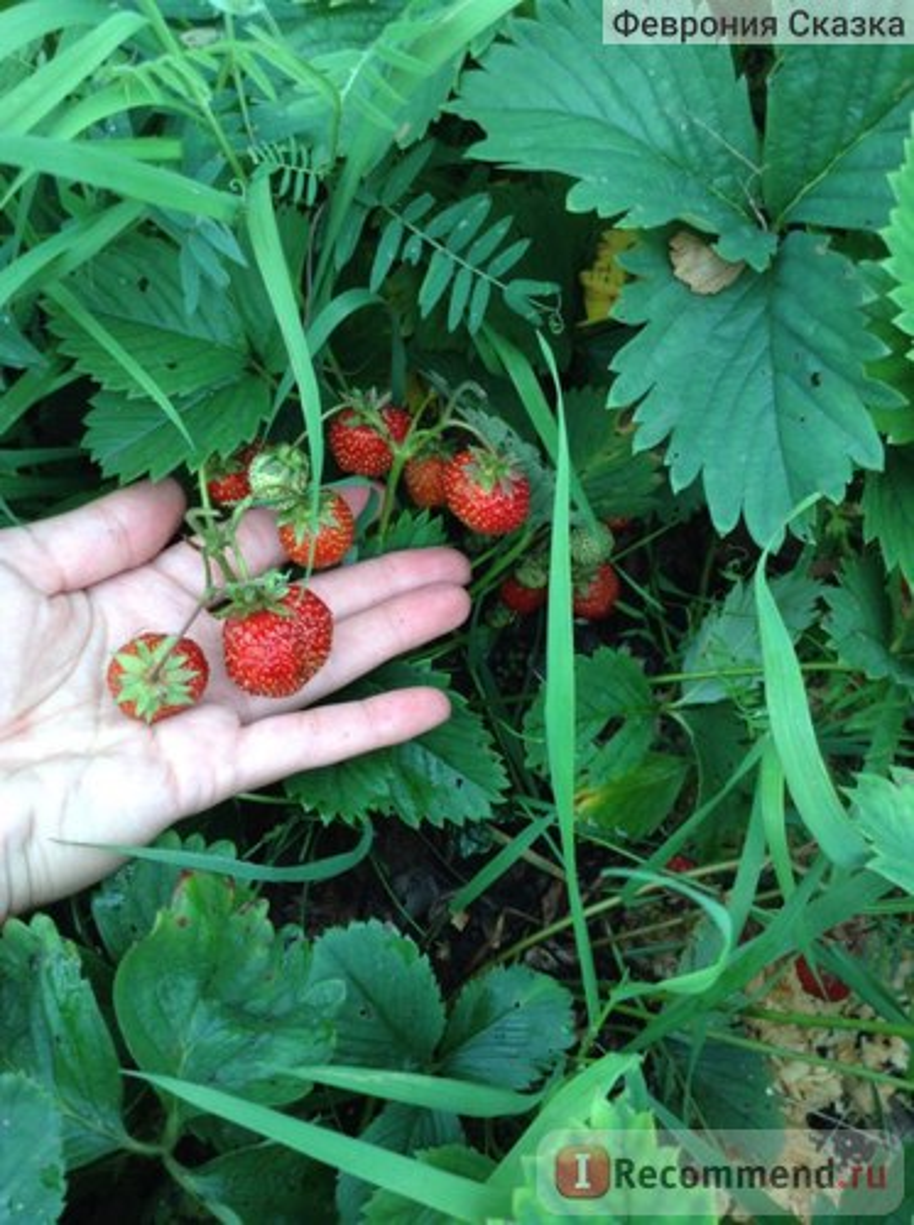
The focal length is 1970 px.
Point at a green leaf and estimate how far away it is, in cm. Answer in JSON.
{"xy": [753, 380], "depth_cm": 54.0}
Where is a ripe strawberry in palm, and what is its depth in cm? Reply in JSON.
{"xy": [275, 638], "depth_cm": 54.8}
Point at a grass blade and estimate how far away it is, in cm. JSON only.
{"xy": [800, 736], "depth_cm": 48.9}
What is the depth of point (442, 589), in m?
0.60
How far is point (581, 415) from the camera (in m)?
0.61
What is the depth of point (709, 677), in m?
0.60
